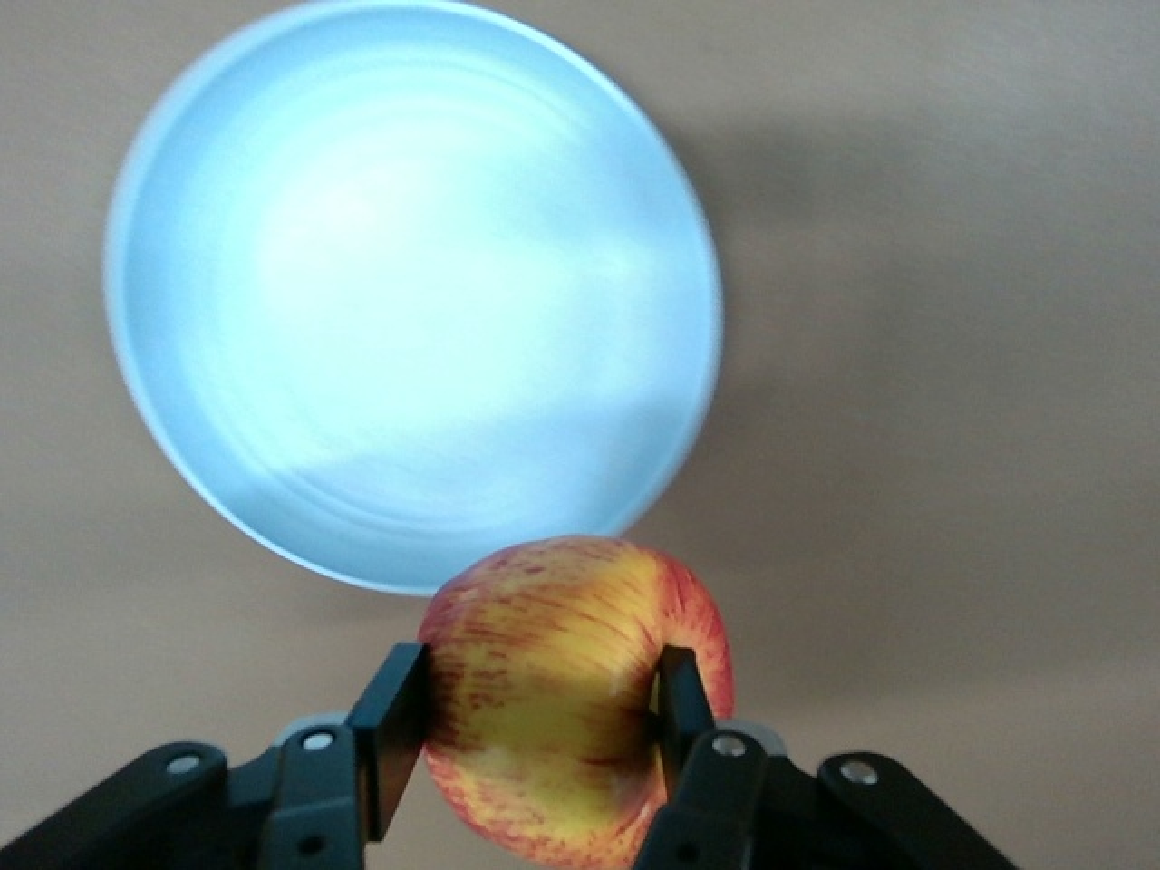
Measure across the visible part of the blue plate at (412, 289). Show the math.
True size ≈ 19.8 cm
Edges: (126, 375), (692, 195)
Apparent size = sqrt((692 - 126)^2 + (375 - 195)^2) = 594 px
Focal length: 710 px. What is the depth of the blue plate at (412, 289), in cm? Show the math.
Distance = focal length * true size / apparent size = 710 * 19.8 / 594 = 23.7 cm
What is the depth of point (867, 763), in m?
0.107
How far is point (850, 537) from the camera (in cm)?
29.8
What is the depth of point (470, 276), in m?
0.247
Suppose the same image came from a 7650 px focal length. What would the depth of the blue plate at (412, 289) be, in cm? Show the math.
Distance = focal length * true size / apparent size = 7650 * 19.8 / 594 = 255.0 cm
